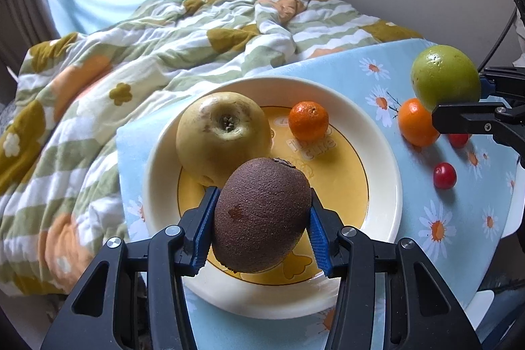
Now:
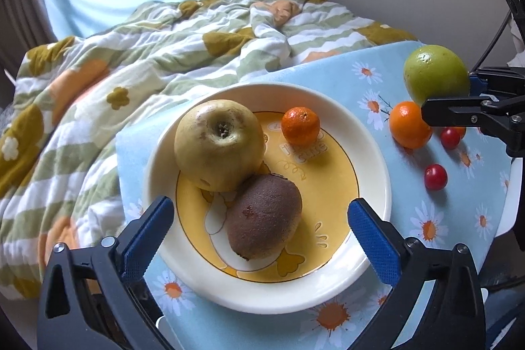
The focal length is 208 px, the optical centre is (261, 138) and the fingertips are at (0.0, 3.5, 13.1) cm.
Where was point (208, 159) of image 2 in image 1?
[212, 154]
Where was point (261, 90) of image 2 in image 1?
[267, 84]
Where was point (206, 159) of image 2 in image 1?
[210, 154]
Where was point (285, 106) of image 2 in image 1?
[293, 100]
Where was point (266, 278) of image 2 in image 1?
[271, 280]
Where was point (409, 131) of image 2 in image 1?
[419, 128]
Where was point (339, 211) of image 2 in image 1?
[348, 211]
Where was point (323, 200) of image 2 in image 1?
[331, 199]
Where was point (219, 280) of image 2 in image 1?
[221, 282]
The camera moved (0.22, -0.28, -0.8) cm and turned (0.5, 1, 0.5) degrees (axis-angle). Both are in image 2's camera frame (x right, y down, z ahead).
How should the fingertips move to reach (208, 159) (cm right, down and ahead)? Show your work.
Match in image 1: (212, 154)
Lens distortion: small
Without the rotation = (212, 154) rotated by (-0.5, -1, -0.5) degrees = (208, 156)
Disparity in y = 156 - 159 = -3 px, too small to triangulate
Depth: about 13.0 cm
Right of the camera = (x - centre x) * depth / focal length = (208 - 261) * 13.0 / 208 = -3.3 cm
Down from the camera = (y - centre y) * depth / focal length = (159 - 138) * 13.0 / 208 = 1.3 cm
Offset = (right, down, depth) - fingertips = (-3.3, 1.3, 13.0) - (0.0, 3.5, 13.1) = (-3.3, -2.2, -0.1) cm
Between the fingers? no
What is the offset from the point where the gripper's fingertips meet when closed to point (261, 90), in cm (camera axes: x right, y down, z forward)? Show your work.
Match in image 1: (267, 84)
Lens distortion: small
Without the rotation = (267, 84) rotated by (-0.5, -1, -0.5) degrees = (263, 86)
Disparity in y = 86 - 90 = -4 px, too small to triangulate
Depth: about 20.4 cm
Right of the camera: about 0.0 cm
Down from the camera: about -4.9 cm
Offset = (right, down, depth) - fingertips = (0.0, -4.9, 20.4) - (0.0, 3.5, 13.1) = (0.0, -8.4, 7.3) cm
Between the fingers? no
